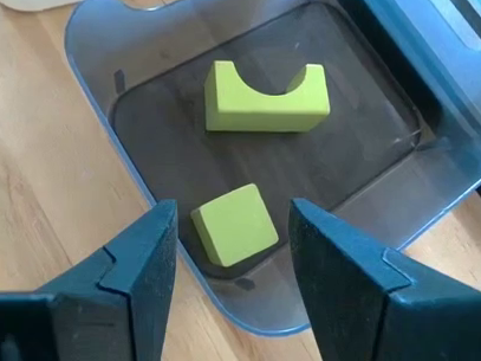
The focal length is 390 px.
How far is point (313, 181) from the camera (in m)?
0.23
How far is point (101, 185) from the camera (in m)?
0.20
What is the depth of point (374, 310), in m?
0.06
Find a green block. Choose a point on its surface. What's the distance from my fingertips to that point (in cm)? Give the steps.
Where the fingertips would meet: pixel (238, 216), depth ≈ 10.9 cm
Green block: pixel (234, 226), depth ≈ 17.8 cm
Ahead = object depth - fingertip depth = 17.8 - 10.9 = 6.9 cm
Right of the fingertips ≈ 0.5 cm
Down from the fingertips ≈ 1.7 cm
Total distance = √(ahead² + right² + down²) = √(6.9² + 0.5² + 1.7²) = 7.1 cm
